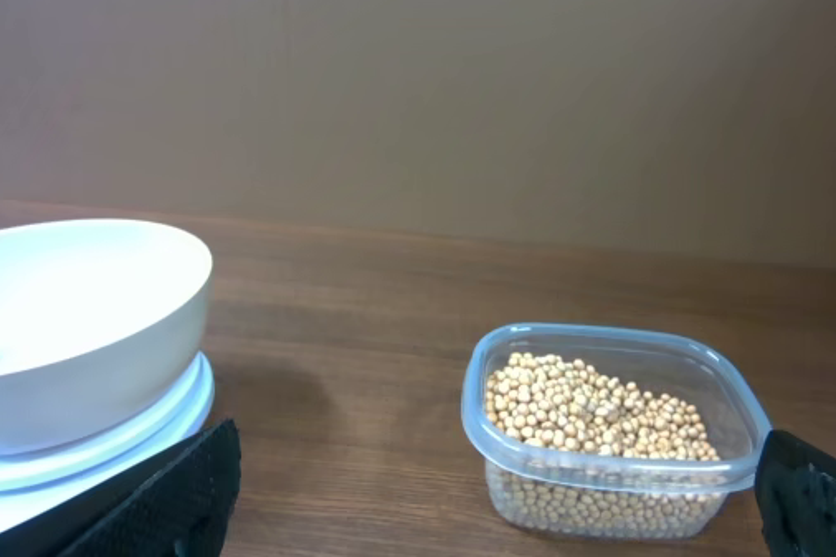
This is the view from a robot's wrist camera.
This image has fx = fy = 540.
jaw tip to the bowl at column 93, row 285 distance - 37.5cm
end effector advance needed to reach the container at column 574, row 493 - 11.9cm
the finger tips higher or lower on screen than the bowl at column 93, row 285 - lower
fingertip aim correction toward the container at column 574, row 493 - 3.6cm right and 14.2cm down
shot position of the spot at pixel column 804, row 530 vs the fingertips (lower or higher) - lower
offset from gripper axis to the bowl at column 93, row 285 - 27.2cm left and 9.2cm down
